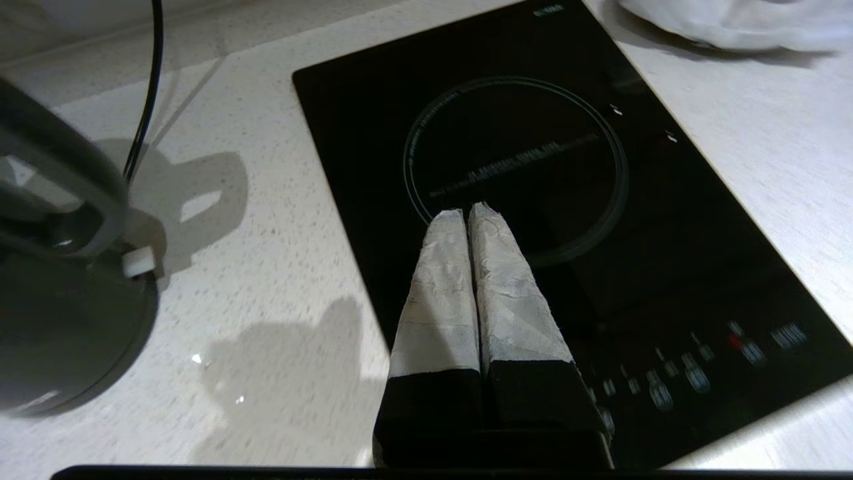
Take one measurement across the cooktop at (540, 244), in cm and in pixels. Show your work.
Actual span ≈ 44.2 cm
Edge pixels: (384, 44), (700, 447)
Span in pixels = √((700 − 384)² + (447 − 44)²) = 512 px
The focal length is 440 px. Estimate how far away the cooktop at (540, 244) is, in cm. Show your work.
Distance from the camera = focal length × actual span ÷ span in pixels = 440 × 44.2 ÷ 512 = 38.0 cm
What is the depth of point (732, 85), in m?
0.423
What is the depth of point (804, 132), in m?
0.398
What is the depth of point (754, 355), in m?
0.316
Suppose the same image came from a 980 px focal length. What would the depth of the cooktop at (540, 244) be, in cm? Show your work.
Distance from the camera = focal length × actual span ÷ span in pixels = 980 × 44.2 ÷ 512 = 84.6 cm
